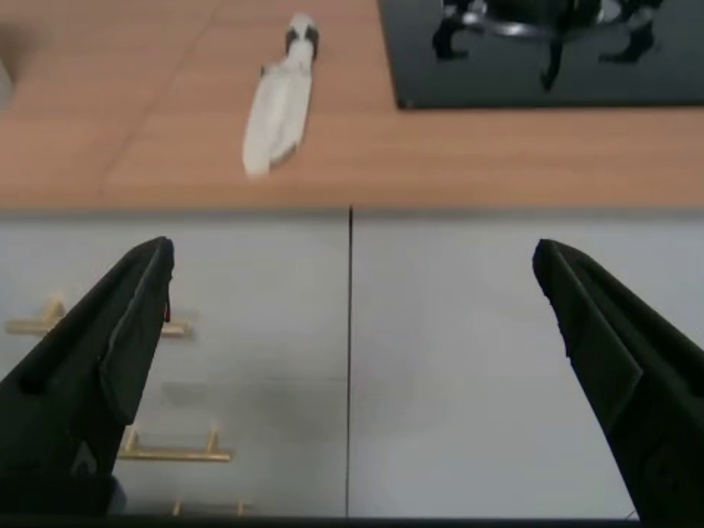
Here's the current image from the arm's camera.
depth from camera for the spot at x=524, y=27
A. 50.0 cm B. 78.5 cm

A

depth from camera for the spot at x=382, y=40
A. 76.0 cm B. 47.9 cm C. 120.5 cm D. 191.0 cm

B

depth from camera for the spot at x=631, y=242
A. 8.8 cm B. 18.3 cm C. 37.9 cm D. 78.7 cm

C

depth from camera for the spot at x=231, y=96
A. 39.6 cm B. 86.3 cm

A

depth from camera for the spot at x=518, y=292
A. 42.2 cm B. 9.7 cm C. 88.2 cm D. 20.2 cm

A

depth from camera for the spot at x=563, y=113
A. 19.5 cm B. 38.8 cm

B

